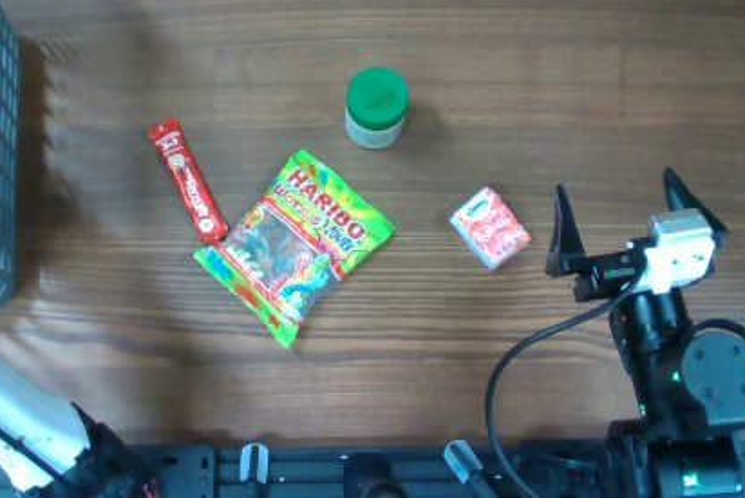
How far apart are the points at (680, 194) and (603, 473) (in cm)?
25.0
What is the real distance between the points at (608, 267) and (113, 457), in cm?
44.8
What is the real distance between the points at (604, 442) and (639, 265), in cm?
15.9
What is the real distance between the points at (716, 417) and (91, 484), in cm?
49.2
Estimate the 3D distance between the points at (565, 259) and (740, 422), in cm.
17.5
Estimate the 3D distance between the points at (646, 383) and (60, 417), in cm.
47.5
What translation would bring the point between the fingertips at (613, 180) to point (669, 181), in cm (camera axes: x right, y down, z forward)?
4.8, 0.2, -0.4
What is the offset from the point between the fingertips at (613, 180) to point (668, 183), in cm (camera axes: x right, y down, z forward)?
4.9, 0.3, 0.0
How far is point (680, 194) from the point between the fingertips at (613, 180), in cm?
5.7
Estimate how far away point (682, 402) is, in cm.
60.4
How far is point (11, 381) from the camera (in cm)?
63.2
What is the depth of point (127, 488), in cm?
74.0
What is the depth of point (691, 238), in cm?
71.2
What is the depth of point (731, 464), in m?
0.63
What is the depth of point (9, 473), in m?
0.64
